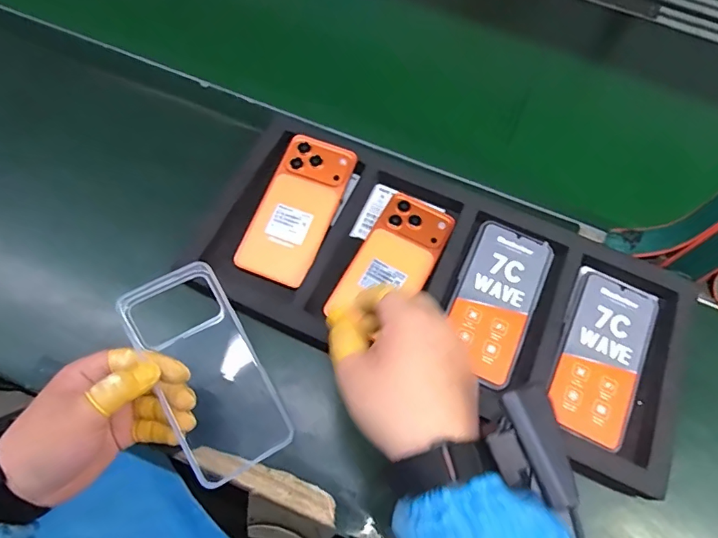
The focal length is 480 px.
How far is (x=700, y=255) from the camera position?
1.502 feet

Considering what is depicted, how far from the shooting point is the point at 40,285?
50.4cm

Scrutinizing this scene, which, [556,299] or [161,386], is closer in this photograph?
[161,386]

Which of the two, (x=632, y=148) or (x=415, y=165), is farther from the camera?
(x=632, y=148)

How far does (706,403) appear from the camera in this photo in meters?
0.474

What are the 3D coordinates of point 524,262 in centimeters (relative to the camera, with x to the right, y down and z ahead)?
(17.2, -0.7, 49.3)

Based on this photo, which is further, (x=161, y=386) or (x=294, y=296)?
(x=294, y=296)

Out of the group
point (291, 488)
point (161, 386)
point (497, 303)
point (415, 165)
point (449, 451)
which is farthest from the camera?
point (415, 165)

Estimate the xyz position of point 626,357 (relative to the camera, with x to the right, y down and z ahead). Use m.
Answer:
(0.259, 0.085, 0.459)

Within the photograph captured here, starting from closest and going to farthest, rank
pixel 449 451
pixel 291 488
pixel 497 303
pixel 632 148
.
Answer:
pixel 449 451
pixel 291 488
pixel 497 303
pixel 632 148

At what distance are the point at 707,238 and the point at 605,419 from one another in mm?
192

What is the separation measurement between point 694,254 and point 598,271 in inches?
3.37

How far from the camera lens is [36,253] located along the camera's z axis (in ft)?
1.725

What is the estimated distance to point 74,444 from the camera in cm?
33.8

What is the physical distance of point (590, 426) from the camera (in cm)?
43.2

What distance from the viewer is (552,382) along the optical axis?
0.445 metres

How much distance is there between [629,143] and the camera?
759 millimetres

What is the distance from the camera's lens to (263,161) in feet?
1.699

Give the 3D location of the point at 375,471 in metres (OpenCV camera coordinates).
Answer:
(0.015, 0.179, 0.422)

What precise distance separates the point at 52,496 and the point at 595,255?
0.531m

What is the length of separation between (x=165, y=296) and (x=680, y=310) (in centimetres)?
51.2

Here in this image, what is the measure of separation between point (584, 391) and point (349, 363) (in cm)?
25.5

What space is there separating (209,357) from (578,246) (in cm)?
39.8
